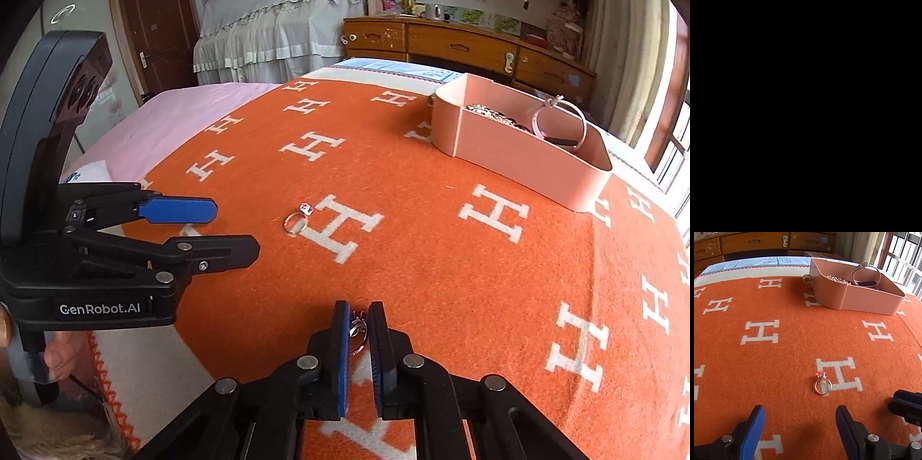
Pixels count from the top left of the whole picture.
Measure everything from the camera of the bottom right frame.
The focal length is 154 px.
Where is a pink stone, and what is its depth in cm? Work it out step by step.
Location: (823, 384)
Edge pixels: (816, 376), (827, 394)
Size in the image = sqrt((827 - 816)^2 + (394 - 376)^2) = 21 px
True size: about 2.2 cm
Depth = focal length * true size / size in the image = 154 * 2.2 / 21 = 16.1 cm
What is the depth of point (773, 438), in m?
0.120
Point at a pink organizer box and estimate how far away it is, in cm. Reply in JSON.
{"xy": [857, 291], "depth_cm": 20.9}
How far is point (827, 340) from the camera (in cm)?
19.1
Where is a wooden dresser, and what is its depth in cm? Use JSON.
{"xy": [760, 245], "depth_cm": 83.4}
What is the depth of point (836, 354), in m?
0.180
